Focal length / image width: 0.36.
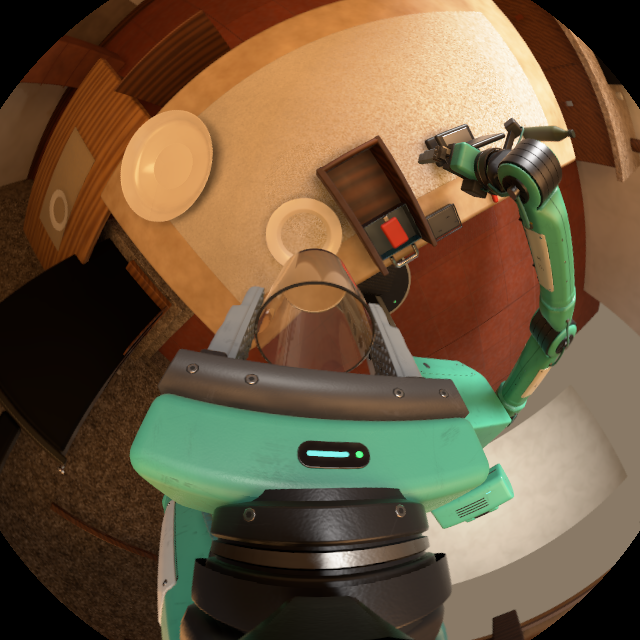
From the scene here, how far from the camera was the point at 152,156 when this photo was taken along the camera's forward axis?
1.749 ft

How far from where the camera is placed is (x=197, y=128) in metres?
0.496

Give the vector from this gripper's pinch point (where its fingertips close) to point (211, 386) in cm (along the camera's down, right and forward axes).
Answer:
(3.0, -3.0, -10.1)

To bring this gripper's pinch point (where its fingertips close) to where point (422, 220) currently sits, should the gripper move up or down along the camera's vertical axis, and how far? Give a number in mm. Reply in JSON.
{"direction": "up", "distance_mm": 287}

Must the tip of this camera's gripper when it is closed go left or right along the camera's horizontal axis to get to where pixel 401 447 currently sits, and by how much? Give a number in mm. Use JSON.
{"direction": "right", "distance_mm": 27}

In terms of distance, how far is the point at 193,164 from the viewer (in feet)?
1.914

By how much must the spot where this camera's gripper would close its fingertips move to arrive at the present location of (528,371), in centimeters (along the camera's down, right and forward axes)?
(13.6, 51.7, 23.0)

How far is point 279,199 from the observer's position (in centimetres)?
68.1

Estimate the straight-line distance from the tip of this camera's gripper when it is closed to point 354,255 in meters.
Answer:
0.683

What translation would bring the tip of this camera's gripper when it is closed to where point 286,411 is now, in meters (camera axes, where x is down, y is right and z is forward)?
(0.036, -0.006, -0.102)

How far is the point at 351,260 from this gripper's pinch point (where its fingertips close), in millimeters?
686

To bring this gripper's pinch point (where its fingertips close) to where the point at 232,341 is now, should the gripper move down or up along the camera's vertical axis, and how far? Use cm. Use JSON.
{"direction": "down", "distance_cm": 1.9}

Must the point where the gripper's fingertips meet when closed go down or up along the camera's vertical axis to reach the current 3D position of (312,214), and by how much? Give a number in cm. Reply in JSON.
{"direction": "up", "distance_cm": 34.1}

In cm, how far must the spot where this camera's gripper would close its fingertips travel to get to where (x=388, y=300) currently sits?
148.3

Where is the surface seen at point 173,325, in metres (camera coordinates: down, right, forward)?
(0.048, -1.279, 1.738)

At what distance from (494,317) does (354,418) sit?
2.676 meters

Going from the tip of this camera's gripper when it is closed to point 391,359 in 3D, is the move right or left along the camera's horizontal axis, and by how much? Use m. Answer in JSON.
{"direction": "right", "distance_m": 0.040}

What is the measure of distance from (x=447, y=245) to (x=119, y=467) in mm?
3321

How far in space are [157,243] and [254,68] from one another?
754mm

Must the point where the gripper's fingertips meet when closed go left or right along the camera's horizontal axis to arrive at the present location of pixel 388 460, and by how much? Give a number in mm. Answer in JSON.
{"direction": "right", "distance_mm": 22}
